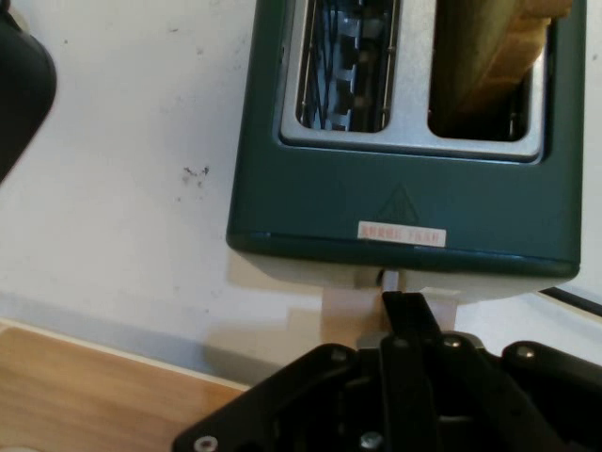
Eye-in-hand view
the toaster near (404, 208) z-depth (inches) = 8.0
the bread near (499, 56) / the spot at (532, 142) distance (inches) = 1.3
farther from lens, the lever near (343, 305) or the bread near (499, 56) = lever
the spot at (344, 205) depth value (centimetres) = 20.5
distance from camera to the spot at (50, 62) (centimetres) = 40.5
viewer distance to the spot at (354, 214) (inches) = 8.0
